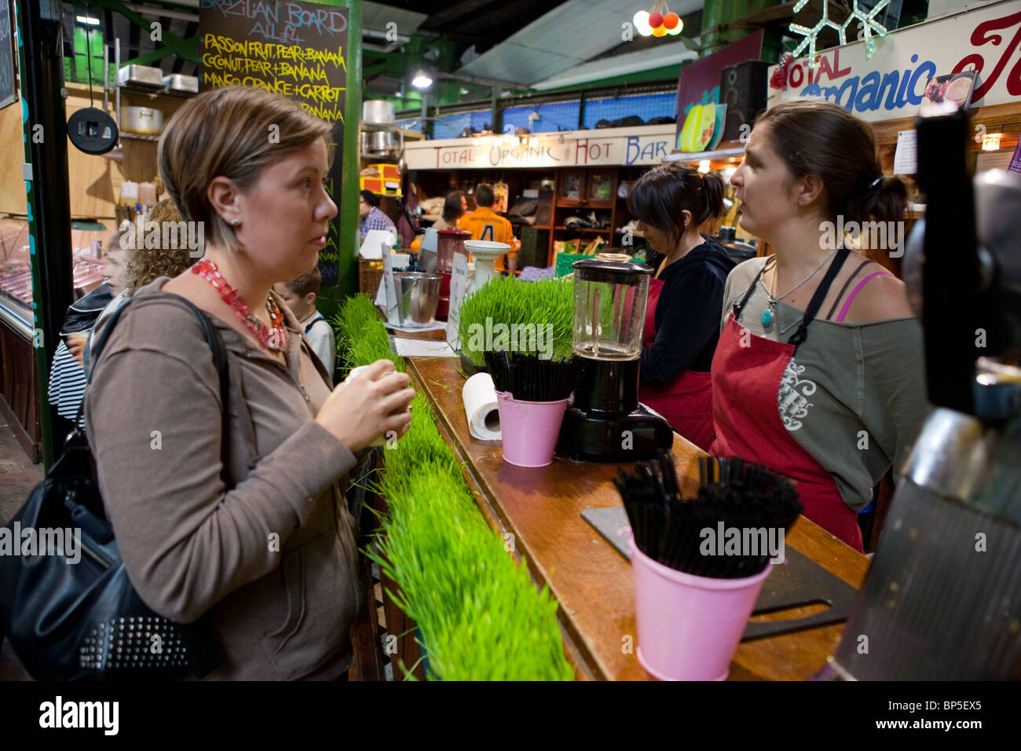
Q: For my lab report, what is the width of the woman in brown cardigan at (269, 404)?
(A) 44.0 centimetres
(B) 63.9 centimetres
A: (A) 44.0 centimetres
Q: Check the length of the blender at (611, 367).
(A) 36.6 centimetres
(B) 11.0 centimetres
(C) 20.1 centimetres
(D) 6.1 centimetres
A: (A) 36.6 centimetres
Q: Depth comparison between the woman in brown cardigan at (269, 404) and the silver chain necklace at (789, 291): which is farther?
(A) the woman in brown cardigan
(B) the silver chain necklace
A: (B) the silver chain necklace
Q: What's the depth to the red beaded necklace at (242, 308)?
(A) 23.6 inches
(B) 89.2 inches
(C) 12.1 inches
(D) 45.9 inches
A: (D) 45.9 inches
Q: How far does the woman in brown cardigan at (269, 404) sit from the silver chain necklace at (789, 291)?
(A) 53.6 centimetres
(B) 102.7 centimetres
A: (B) 102.7 centimetres
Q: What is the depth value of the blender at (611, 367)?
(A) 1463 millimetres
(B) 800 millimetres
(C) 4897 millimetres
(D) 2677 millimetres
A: (A) 1463 millimetres
